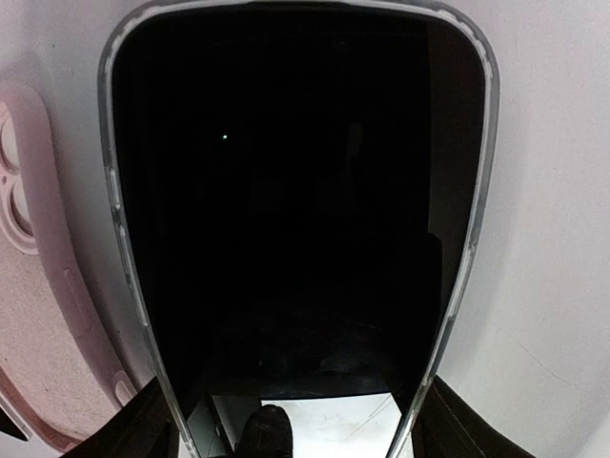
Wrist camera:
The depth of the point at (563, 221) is 0.074 m.
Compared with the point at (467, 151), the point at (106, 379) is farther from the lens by 0.024 m.
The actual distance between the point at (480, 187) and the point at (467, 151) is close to 0.010 m.
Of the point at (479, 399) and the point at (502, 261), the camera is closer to the point at (502, 261).
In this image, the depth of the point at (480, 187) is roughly 0.069 m.
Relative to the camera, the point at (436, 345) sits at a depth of 0.086 m.
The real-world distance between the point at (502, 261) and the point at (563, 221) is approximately 0.024 m.
